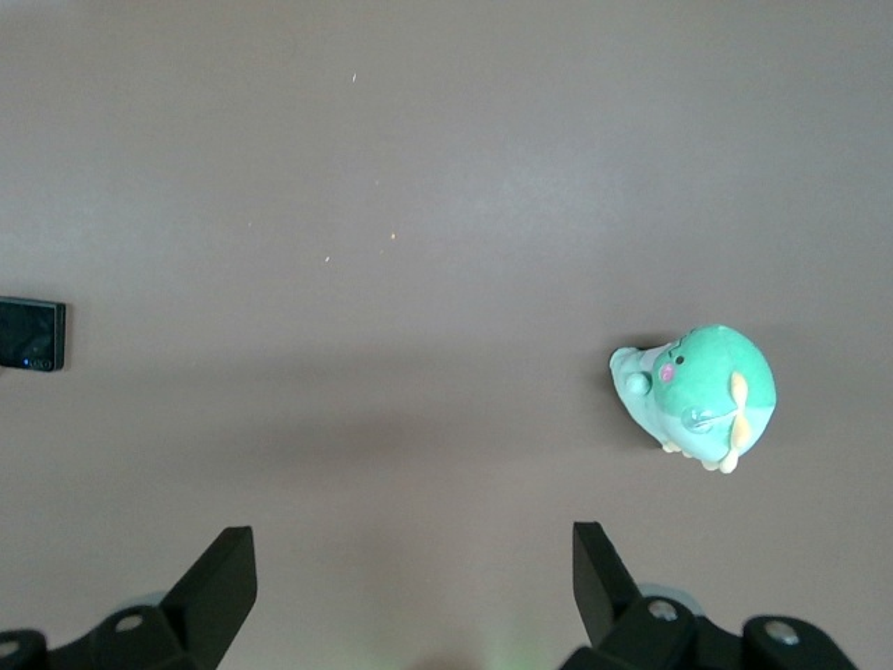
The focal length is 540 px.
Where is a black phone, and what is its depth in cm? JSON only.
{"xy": [32, 324], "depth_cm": 63.2}
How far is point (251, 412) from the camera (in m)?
0.65
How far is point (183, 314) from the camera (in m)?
0.64
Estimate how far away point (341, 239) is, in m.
0.62
